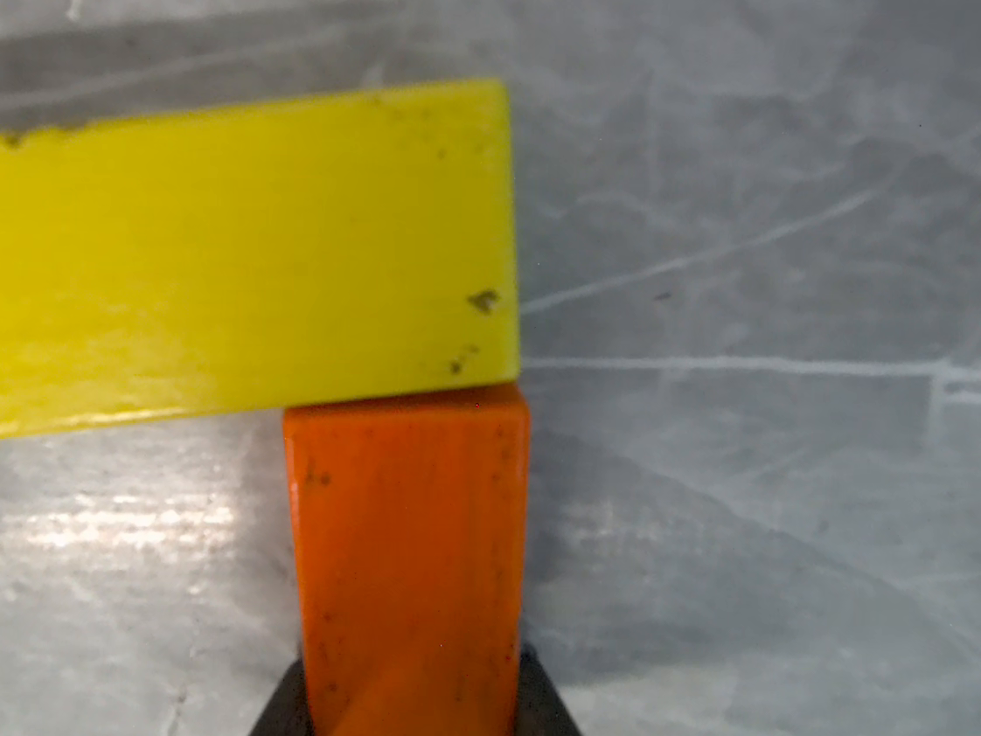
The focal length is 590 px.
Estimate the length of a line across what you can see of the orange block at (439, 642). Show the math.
Physical size ≈ 2.8 cm
Endpoints: (304, 655), (518, 636)
Size in the image = √((518 − 304)² + (655 − 636)²) = 215 px
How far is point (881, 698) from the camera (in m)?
0.10
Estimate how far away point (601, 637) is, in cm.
9.7
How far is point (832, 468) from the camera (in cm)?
8.8
